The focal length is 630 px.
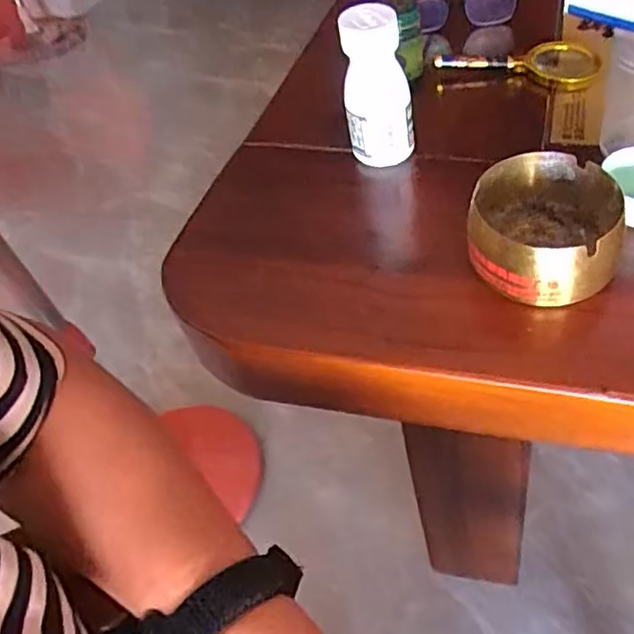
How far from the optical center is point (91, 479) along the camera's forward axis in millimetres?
306

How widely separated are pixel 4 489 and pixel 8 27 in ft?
7.490

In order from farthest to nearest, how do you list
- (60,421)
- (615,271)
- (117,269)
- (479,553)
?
(117,269), (479,553), (615,271), (60,421)

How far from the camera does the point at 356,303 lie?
0.403m

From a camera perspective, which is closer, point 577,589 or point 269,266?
point 269,266

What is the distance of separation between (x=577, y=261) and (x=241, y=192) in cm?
27.4

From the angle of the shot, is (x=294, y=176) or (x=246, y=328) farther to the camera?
(x=294, y=176)

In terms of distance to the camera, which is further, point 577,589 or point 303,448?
point 303,448

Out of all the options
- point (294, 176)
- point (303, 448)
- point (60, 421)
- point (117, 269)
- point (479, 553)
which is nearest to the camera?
point (60, 421)

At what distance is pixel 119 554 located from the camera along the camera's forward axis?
301mm

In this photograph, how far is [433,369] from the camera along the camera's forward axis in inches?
14.22

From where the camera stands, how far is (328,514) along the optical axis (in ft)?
3.490

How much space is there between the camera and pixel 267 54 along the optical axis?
220.5 cm

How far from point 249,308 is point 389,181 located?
0.521 feet

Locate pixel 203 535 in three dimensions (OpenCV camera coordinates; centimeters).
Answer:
(-4.7, 9.4, 29.4)

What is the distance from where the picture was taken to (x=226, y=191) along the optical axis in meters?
0.509

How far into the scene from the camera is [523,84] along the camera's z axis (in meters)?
0.547

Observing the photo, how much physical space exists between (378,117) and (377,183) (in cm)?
5.1

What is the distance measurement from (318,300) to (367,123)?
0.147 meters

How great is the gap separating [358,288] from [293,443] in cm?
77.4

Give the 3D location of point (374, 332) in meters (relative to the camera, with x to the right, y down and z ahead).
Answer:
(0.037, 0.008, 0.386)

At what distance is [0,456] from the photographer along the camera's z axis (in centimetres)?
29.9

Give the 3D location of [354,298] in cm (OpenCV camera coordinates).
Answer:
(2.6, -1.3, 40.7)
